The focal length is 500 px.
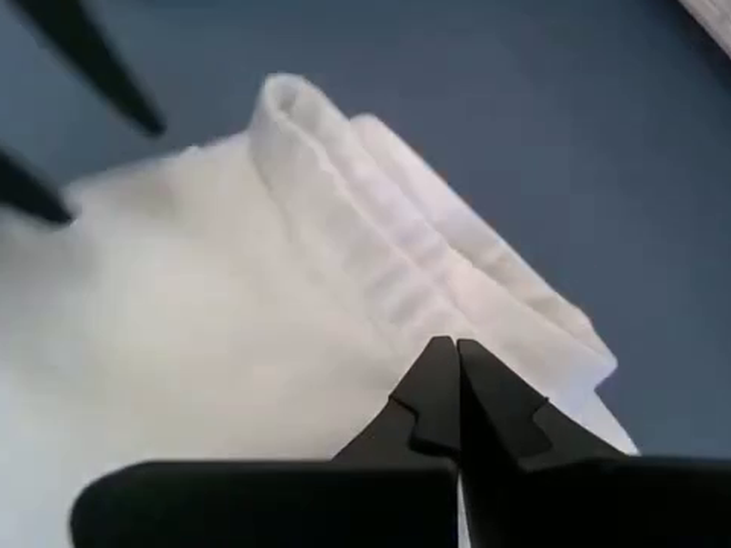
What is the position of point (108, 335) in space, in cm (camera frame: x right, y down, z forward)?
(-7.4, 1.8, 14.8)

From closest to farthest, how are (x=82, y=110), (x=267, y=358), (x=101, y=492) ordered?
1. (x=101, y=492)
2. (x=267, y=358)
3. (x=82, y=110)

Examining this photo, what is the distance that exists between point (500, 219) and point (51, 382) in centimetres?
15.7

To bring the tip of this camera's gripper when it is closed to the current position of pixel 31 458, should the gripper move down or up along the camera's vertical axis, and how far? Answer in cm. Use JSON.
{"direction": "down", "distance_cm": 3.0}

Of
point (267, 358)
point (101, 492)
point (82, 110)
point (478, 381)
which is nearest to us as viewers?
point (101, 492)

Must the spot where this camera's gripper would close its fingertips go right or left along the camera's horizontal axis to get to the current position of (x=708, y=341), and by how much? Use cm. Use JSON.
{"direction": "right", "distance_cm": 10.2}

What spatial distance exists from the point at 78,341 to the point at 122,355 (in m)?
0.014

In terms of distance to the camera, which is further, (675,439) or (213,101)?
(213,101)

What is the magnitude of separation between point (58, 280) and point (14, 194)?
58 mm

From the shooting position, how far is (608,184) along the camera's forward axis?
0.197 m

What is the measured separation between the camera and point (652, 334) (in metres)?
0.165

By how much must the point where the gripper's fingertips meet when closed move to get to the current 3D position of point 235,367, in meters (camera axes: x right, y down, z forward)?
(-0.055, 0.007, 0.034)

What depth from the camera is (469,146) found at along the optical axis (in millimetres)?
207

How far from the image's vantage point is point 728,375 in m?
0.157

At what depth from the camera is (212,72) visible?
0.223m

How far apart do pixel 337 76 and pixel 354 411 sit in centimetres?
15.4

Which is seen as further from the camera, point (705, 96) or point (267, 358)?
point (705, 96)

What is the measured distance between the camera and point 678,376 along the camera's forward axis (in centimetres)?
15.7

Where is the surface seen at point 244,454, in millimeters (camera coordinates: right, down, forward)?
(-32, 48, 134)

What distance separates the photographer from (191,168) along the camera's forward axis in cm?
16.8

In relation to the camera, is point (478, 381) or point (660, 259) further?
point (660, 259)

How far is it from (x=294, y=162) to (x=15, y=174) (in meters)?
0.074

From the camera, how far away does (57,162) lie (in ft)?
0.662

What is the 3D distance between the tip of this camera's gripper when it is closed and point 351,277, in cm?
5.0

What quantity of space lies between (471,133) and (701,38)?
13.9 cm

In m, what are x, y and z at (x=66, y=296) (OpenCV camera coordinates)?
(-0.089, 0.007, 0.153)

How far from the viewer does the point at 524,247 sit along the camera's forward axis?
18.3cm
